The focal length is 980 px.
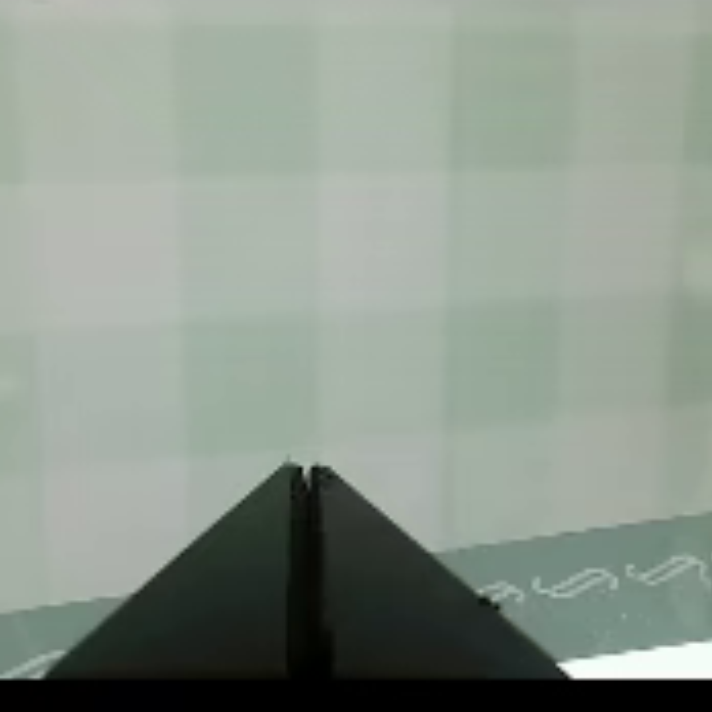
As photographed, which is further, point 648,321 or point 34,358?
point 648,321

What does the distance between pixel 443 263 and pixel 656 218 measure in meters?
0.072

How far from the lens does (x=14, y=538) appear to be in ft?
0.880

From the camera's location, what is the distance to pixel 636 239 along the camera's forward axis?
308 millimetres

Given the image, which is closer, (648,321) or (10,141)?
(10,141)

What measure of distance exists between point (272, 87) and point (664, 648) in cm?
23.4

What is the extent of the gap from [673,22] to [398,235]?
10.5 centimetres

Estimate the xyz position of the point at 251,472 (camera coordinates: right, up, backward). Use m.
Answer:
(-0.030, -0.034, -0.286)

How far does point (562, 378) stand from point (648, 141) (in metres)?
0.077

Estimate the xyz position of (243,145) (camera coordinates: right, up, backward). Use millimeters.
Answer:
(-30, 57, -264)

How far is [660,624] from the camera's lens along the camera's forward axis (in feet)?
1.133

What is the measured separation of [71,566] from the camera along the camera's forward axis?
27.5cm

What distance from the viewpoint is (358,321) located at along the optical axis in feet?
0.937

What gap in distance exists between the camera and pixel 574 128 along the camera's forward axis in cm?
29.3

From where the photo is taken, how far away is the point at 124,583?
28.1 centimetres

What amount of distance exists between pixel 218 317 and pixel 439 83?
9.0 centimetres

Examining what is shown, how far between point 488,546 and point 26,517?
14.3 cm

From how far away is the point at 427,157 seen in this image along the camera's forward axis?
0.281 meters

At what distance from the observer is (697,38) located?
0.299 metres

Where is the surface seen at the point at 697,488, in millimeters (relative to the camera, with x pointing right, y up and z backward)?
(116, -45, -337)
